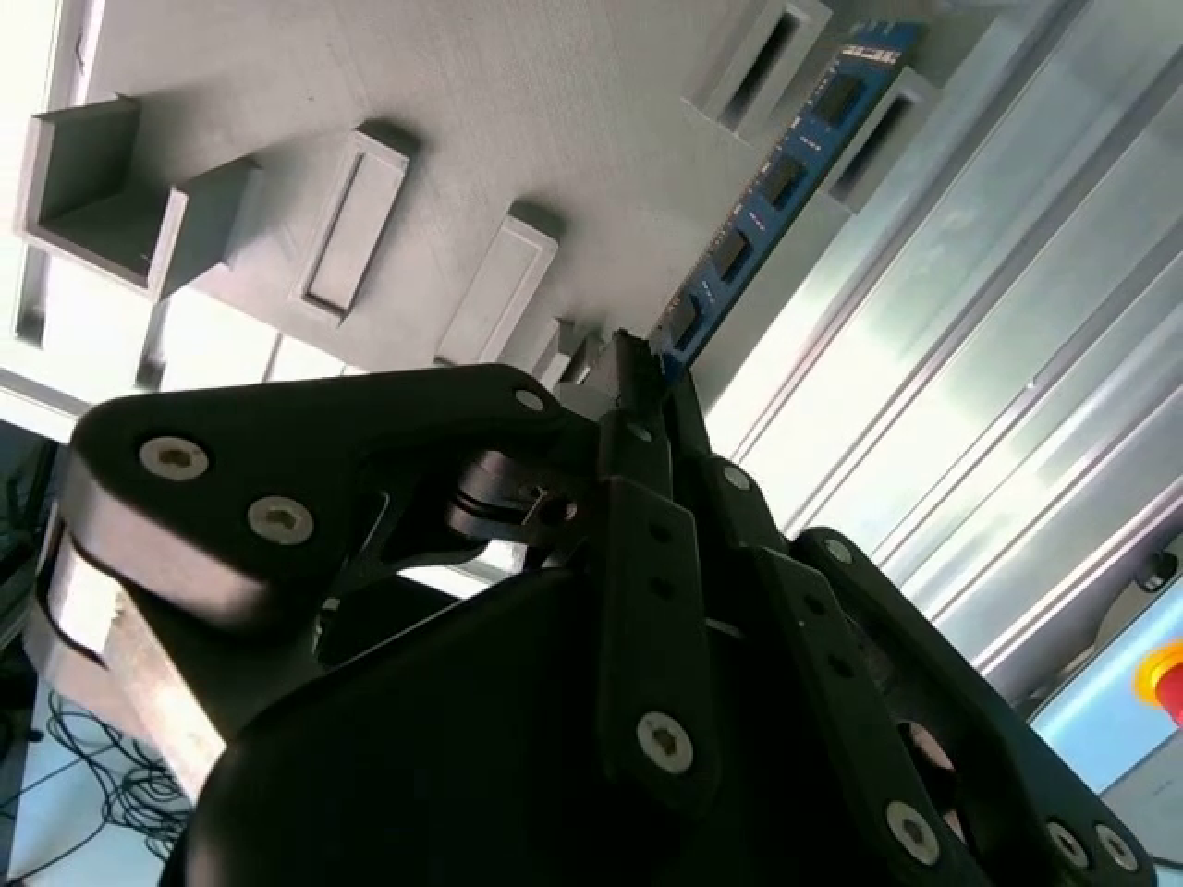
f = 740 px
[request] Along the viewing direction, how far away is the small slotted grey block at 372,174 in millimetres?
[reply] 204 mm
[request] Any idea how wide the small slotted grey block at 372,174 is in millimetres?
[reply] 16 mm
